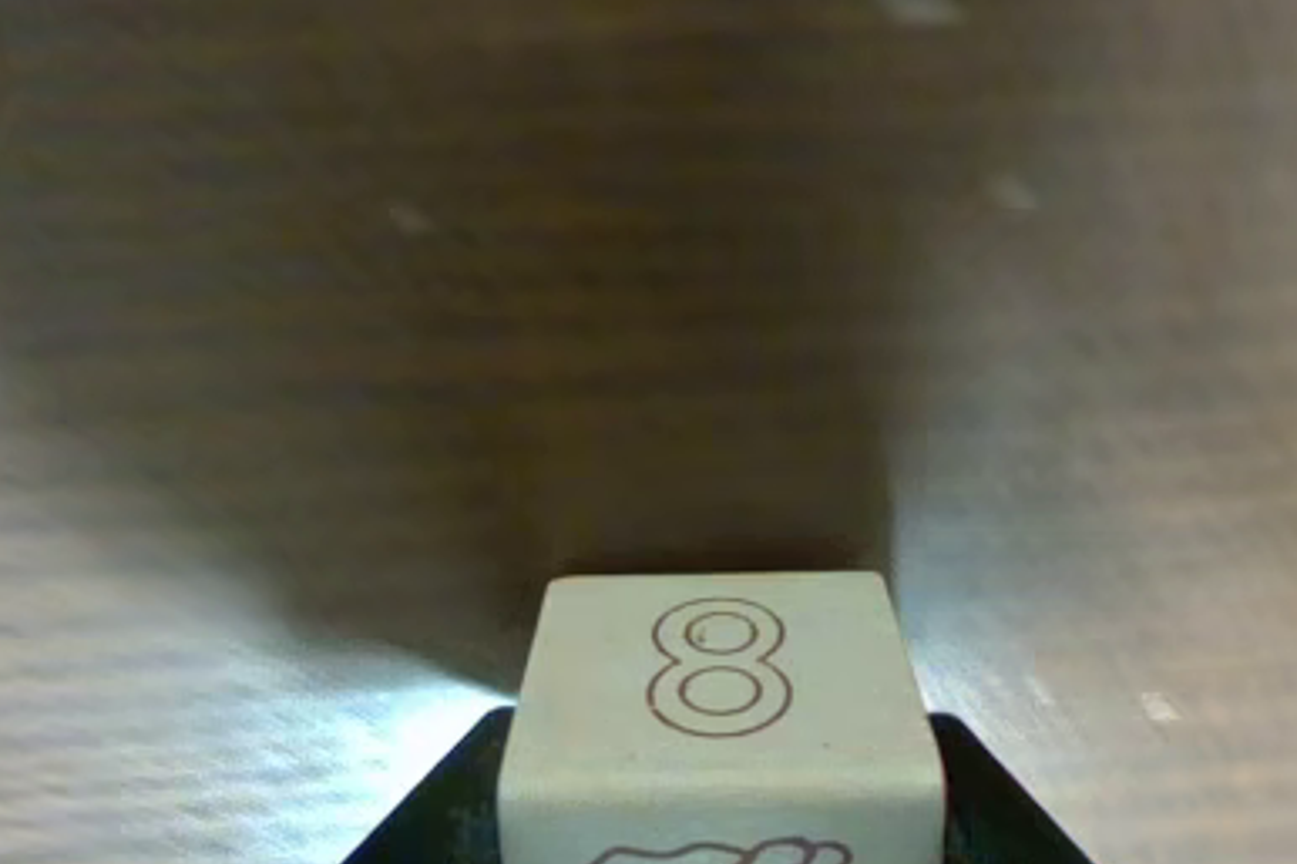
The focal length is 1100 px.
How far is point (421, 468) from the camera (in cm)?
9.4
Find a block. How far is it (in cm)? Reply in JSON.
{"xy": [724, 771], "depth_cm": 7.4}
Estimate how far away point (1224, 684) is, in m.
0.113
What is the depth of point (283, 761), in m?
0.103
